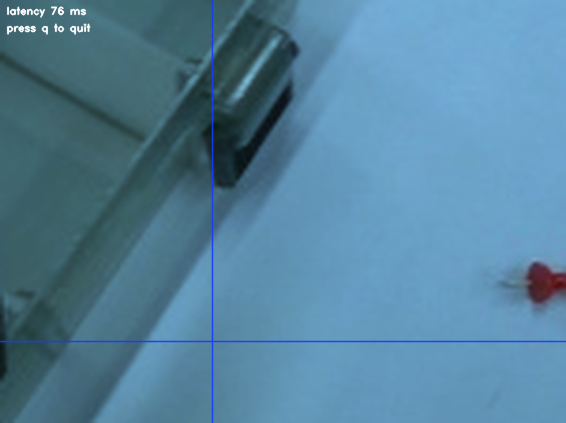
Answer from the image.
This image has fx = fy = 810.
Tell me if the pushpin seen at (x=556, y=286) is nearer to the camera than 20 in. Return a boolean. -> True
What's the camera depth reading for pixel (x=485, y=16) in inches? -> 7.9
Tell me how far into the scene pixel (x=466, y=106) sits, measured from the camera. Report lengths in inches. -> 7.5
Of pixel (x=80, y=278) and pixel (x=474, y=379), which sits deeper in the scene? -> pixel (x=474, y=379)
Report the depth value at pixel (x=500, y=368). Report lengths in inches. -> 6.8
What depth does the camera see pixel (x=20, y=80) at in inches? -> 7.1
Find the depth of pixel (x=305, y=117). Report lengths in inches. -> 7.3
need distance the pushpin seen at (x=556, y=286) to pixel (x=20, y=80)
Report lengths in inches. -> 5.0
